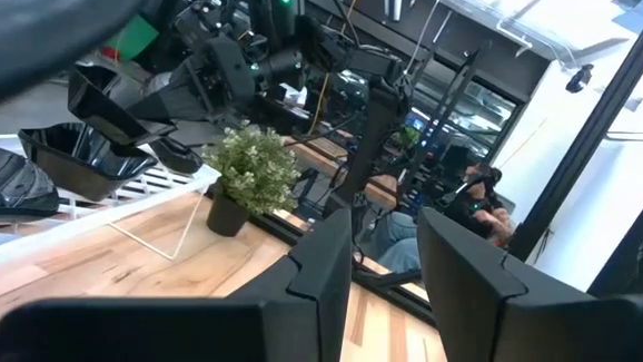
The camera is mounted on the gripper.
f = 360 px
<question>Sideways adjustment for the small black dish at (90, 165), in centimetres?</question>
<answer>left: 24.7 cm</answer>
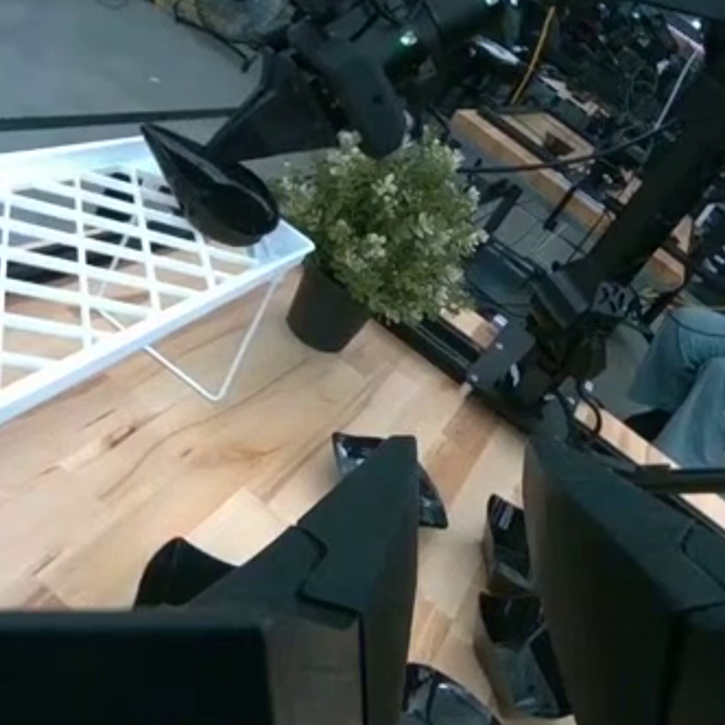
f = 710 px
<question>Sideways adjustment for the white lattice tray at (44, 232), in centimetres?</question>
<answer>left: 20.5 cm</answer>
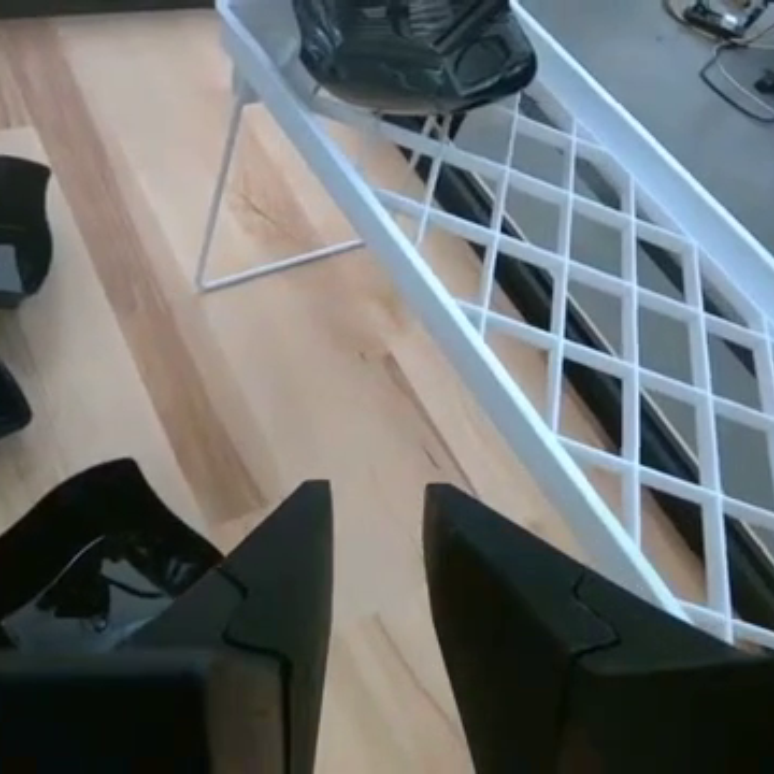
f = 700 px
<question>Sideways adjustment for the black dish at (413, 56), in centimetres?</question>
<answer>right: 2.3 cm</answer>
